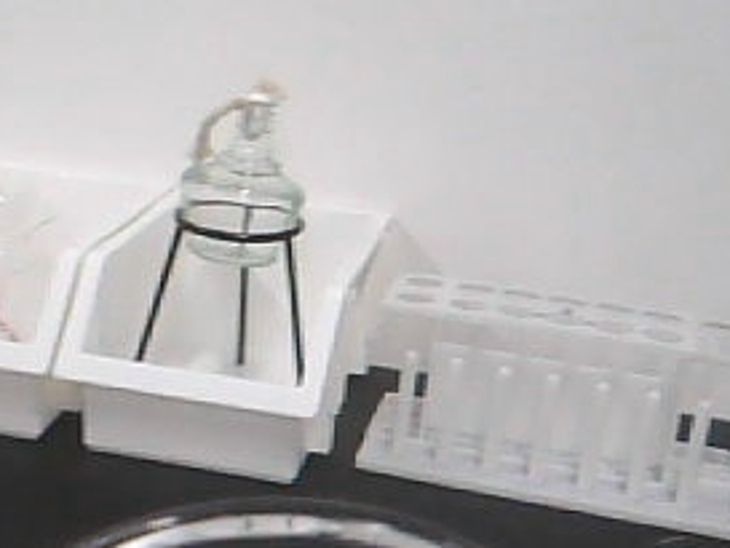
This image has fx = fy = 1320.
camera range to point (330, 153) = 93.0cm.
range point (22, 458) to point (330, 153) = 31.3cm.
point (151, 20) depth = 92.4cm.
